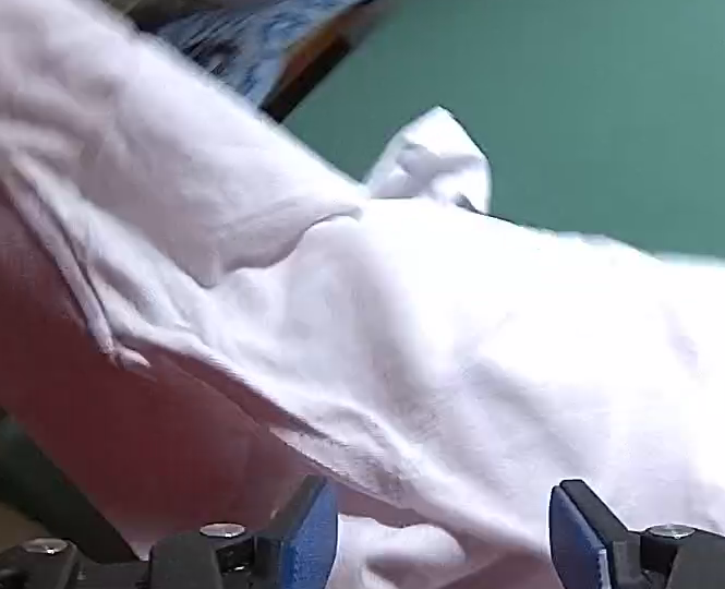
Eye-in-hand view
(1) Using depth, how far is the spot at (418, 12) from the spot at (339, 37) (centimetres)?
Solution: About 17.1 cm, straight-line.
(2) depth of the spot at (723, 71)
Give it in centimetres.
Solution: 44.1 cm.
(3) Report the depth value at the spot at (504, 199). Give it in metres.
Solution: Depth: 0.468 m.
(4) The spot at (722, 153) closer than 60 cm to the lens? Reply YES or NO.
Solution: YES
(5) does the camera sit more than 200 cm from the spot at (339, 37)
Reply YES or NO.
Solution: NO
